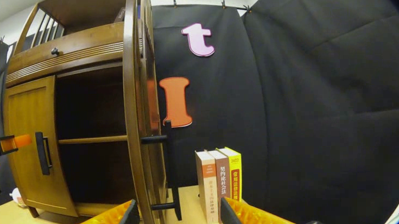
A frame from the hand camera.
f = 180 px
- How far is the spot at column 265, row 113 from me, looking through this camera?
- It's 108 centimetres away.
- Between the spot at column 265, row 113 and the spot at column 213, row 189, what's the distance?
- Estimated: 76 centimetres.
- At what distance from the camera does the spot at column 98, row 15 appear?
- Maybe 76 centimetres.
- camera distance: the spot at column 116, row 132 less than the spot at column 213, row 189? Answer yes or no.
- no
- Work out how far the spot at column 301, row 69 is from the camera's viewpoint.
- Maybe 83 centimetres.
